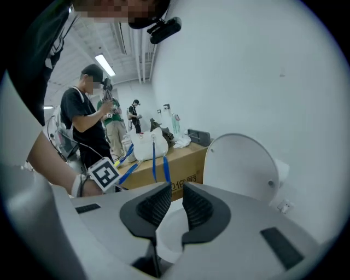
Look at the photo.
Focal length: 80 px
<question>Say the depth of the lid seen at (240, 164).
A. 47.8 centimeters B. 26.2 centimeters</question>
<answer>B</answer>
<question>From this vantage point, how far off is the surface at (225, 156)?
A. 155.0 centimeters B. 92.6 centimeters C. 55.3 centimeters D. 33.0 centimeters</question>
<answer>D</answer>
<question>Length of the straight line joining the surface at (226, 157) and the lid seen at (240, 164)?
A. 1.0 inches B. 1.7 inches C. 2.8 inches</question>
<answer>C</answer>
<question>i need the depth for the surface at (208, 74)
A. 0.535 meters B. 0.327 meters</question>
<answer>A</answer>
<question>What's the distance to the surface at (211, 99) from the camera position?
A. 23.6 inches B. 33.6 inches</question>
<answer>A</answer>
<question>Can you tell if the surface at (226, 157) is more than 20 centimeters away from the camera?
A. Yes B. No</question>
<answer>A</answer>
